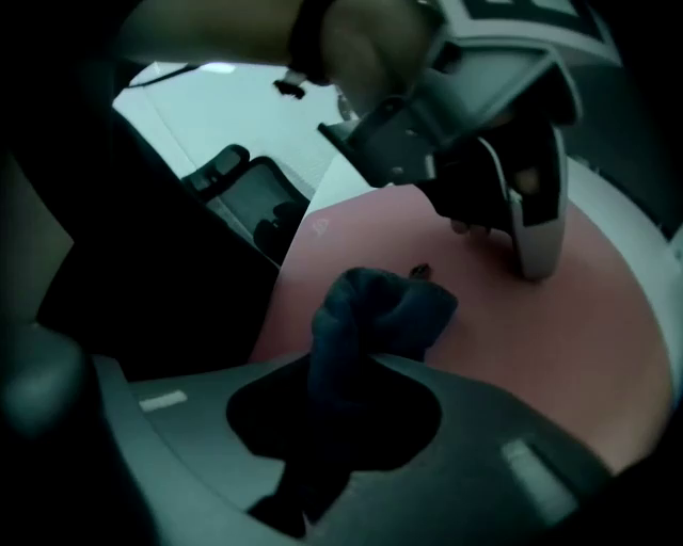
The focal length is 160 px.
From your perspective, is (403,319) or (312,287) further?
(312,287)

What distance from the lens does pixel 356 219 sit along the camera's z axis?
22.6cm

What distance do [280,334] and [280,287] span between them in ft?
0.238

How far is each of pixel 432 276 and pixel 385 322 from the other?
62mm

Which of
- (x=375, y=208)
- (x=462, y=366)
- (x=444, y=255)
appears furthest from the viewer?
(x=375, y=208)

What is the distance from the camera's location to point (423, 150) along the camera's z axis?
69 mm

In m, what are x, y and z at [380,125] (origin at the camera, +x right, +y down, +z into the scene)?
(0.022, -0.079, 0.069)

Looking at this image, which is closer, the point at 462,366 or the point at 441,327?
the point at 462,366

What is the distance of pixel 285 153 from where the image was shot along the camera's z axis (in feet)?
2.617

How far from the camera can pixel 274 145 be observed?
770 millimetres

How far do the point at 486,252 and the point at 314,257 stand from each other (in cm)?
19.7

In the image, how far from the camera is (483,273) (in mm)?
102

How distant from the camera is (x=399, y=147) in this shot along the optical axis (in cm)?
7.3

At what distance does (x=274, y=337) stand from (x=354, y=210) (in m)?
0.210

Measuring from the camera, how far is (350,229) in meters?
0.217

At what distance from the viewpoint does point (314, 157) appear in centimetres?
80.7

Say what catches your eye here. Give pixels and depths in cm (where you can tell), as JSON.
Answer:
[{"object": "dark blue cloth", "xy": [376, 311], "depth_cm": 10.4}, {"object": "office chair", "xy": [241, 182]}]

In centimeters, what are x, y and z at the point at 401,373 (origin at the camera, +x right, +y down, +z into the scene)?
(2.8, 4.6, 6.3)
